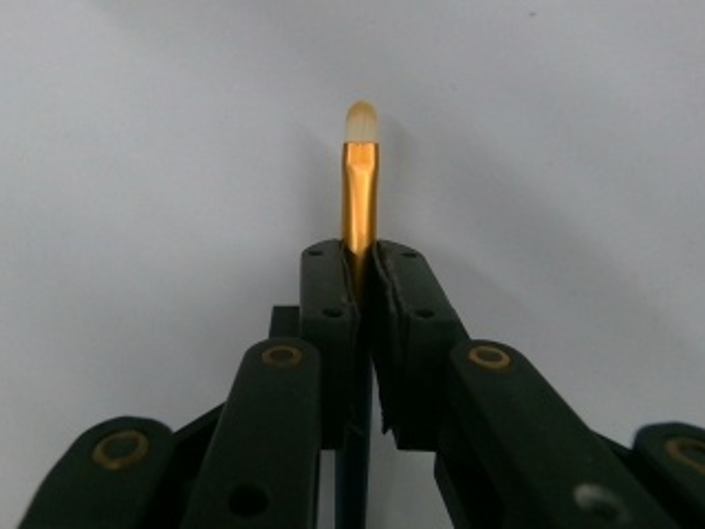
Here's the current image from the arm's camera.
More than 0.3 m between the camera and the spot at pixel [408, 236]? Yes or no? No
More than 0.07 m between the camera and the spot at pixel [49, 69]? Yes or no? Yes
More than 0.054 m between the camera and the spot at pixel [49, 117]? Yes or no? Yes
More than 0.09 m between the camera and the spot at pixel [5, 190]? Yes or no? Yes
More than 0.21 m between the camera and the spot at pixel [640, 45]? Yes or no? No
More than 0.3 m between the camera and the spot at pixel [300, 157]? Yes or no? No
